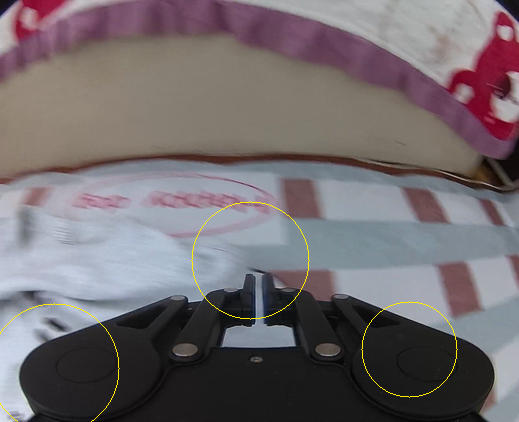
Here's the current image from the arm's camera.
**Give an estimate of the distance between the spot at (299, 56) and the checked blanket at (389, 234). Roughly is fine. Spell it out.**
twenty-one centimetres

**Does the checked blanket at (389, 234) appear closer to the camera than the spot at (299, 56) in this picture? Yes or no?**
no

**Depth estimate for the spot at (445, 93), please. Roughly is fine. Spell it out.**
twenty-one centimetres

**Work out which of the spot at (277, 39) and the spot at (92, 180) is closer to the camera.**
the spot at (277, 39)

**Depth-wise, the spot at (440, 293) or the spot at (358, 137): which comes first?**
the spot at (440, 293)

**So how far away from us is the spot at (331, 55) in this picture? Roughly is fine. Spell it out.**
twenty centimetres

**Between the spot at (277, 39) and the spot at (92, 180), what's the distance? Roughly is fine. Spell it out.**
twenty-nine centimetres

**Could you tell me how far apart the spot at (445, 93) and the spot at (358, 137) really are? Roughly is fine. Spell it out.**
fifteen centimetres

